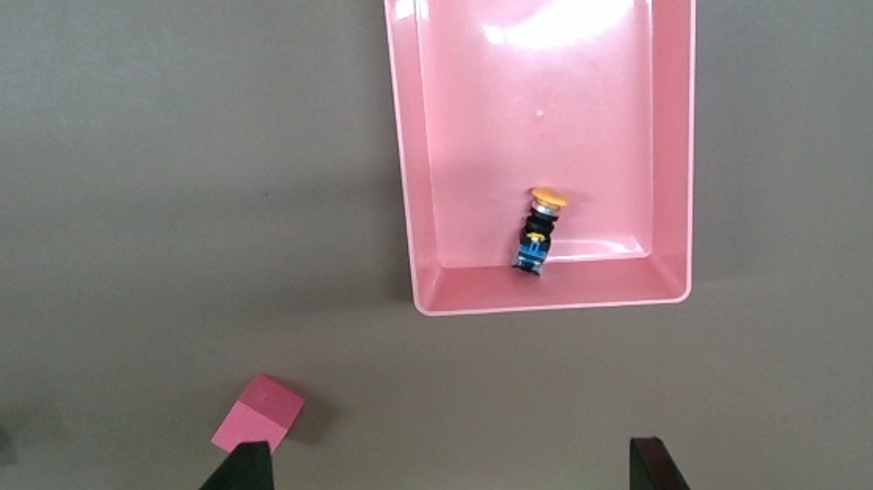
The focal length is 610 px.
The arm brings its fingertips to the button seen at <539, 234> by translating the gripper 0.06 metres to the right, 0.00 metres up and 0.42 metres forward.
